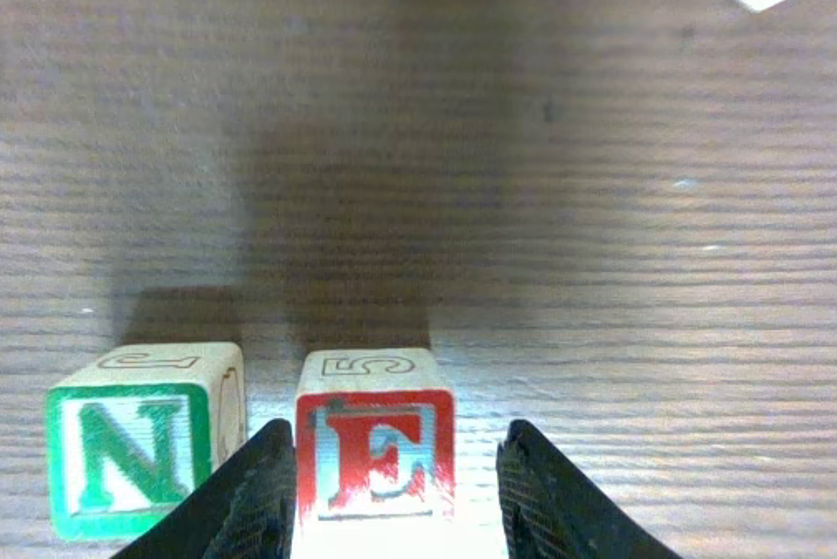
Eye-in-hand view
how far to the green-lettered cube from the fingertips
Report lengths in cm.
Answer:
4.4
